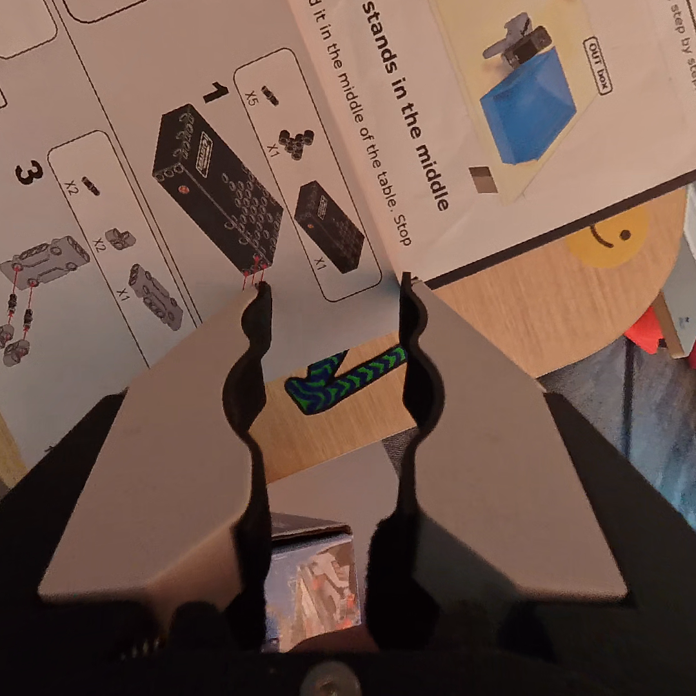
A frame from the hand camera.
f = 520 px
The spot at pixel 63,326 — depth? Reply in plain English.
Answer: Somewhere near 15.1 cm.
The spot at pixel 238,60 — depth? Reply in plain English.
Answer: Somewhere near 14.2 cm.
The spot at pixel 647,578 — depth? Reply in plain English.
Answer: Somewhere near 6.6 cm.
The spot at pixel 477,153 — depth? Reply in plain English.
Answer: Somewhere near 15.1 cm.
The spot at pixel 255,326 — depth? Reply in plain English.
Answer: Somewhere near 11.8 cm.
